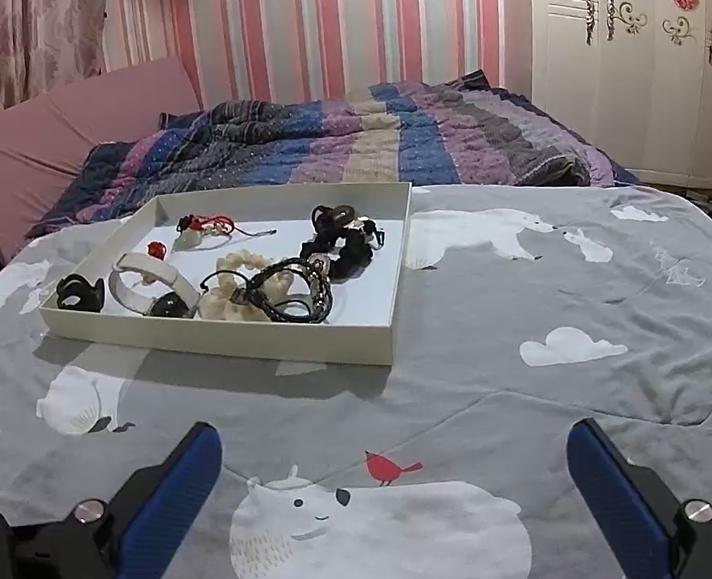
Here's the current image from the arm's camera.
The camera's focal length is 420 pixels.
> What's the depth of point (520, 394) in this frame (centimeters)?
about 24.3 centimeters
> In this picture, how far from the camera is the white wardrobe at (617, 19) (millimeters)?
about 1689 millimeters
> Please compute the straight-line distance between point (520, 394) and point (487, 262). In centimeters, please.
about 15.2 centimeters
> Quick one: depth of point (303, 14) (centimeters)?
about 239.6 centimeters
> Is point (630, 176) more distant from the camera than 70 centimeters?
yes
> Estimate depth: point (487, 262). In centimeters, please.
about 36.4 centimeters
